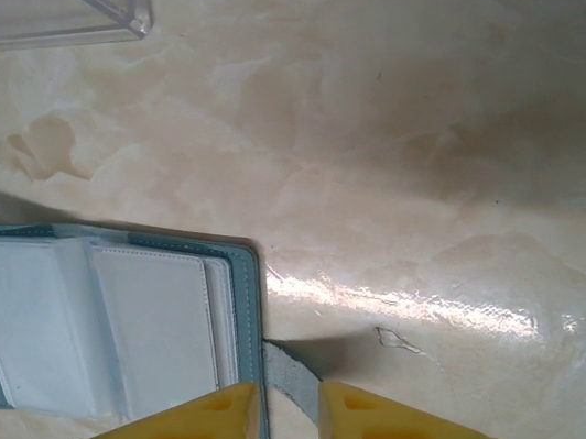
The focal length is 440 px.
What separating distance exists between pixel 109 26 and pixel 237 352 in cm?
12.9

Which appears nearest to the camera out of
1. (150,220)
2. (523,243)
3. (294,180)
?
(523,243)

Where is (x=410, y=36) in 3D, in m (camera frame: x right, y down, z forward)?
(0.032, -0.050, 0.120)

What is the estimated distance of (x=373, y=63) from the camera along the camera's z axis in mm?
125

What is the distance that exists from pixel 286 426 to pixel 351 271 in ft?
0.272

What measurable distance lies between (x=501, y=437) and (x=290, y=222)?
0.345 ft

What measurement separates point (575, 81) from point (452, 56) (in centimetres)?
3.0

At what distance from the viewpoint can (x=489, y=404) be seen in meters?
0.145

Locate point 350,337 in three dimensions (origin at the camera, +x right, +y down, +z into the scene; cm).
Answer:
(2.1, 4.3, 15.7)

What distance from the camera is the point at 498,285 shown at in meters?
0.132

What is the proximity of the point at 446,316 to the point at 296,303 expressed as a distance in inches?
2.08

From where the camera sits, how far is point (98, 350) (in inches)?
7.68

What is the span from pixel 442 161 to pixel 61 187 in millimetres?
157

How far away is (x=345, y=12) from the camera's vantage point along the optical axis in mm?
124

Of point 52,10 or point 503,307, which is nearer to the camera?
point 503,307

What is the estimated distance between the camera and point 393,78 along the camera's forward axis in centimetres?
12.5

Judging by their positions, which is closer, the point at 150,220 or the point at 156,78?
the point at 156,78

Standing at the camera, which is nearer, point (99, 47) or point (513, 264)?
point (513, 264)

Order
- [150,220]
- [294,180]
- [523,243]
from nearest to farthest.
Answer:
[523,243], [294,180], [150,220]

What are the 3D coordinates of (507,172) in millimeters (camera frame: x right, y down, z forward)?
(59, -13, 121)

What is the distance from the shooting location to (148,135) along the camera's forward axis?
0.162 m

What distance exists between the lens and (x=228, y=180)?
155mm

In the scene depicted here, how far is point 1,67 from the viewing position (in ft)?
0.584
